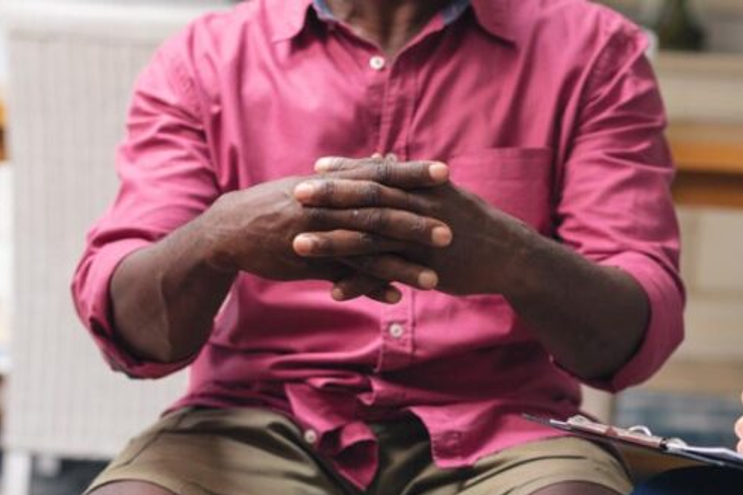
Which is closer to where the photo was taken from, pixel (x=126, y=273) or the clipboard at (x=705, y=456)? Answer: The clipboard at (x=705, y=456).
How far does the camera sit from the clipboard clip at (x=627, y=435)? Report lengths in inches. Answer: 69.0 in.
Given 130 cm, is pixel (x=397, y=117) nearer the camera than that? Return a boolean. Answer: False
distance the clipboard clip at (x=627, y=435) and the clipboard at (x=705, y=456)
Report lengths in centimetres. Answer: 7.8 cm.
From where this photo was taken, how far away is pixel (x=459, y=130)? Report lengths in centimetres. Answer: 210.7 cm.
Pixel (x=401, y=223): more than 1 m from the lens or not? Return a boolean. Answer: True
